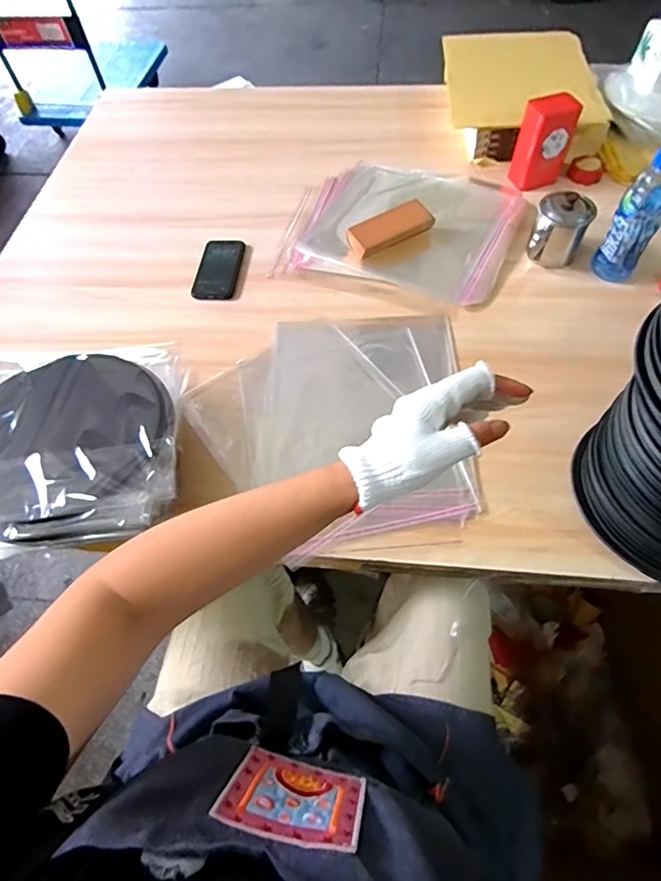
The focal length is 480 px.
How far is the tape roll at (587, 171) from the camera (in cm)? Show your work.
Edges: (566, 171), (604, 170)
Actual size parallel to the image plane: about 7.7 cm
Size in the image = sqrt((604 - 566)^2 + (171 - 170)^2) = 38 px
Depth = focal length * actual size / size in the image = 480 * 7.7 / 38 = 97.3 cm
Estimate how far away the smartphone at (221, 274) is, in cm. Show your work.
Edges: (226, 240), (212, 301)
Actual size parallel to the image plane: about 11.7 cm
Size in the image = sqrt((226 - 212)^2 + (301 - 240)^2) = 63 px
Depth = focal length * actual size / size in the image = 480 * 11.7 / 63 = 89.1 cm
